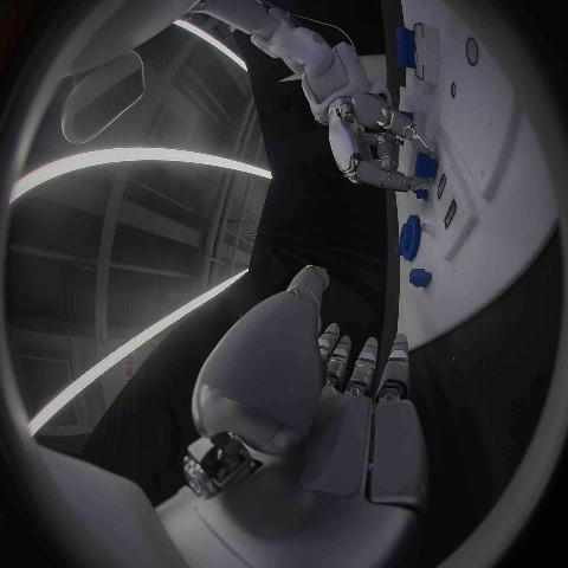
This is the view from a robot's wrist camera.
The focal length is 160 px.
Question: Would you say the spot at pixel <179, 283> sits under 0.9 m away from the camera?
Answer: No

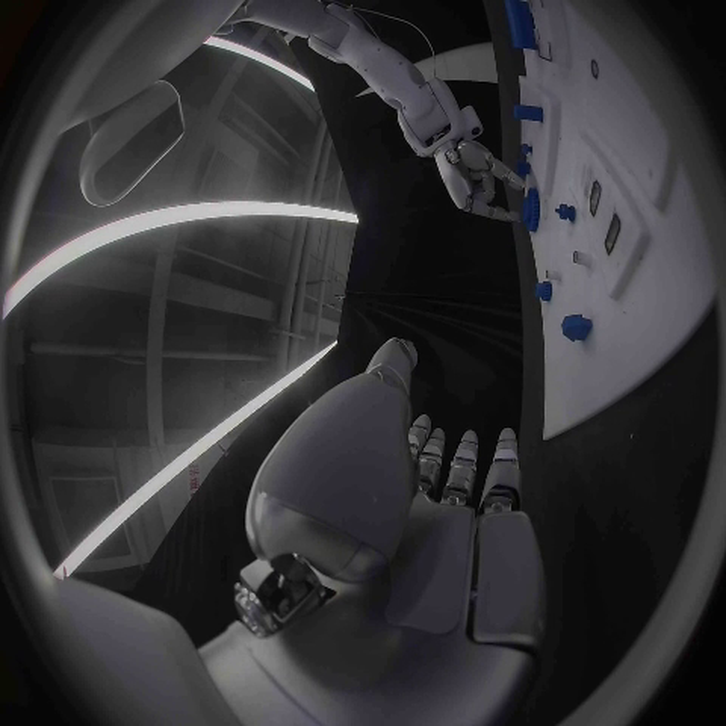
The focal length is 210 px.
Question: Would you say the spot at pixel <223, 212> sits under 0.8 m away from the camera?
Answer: No

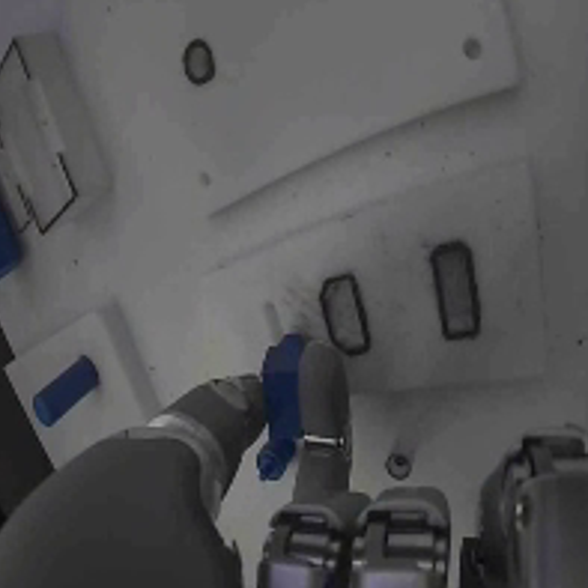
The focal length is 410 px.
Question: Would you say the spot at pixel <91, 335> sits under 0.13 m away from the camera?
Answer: No

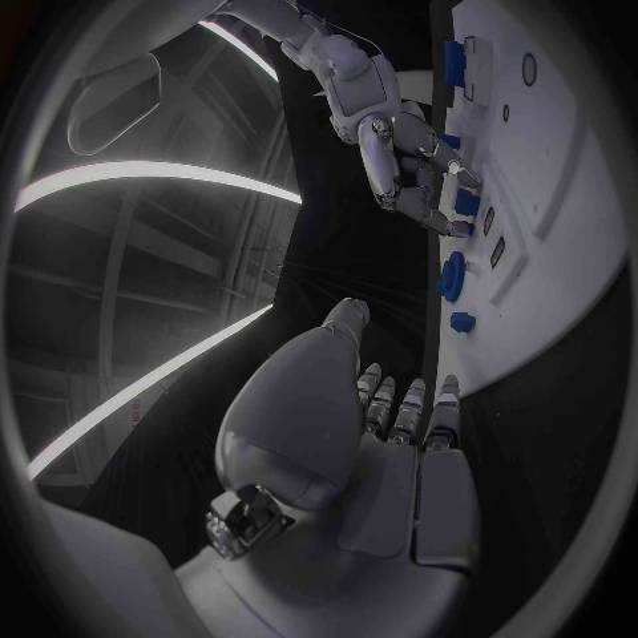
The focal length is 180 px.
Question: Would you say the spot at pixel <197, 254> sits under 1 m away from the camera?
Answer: No

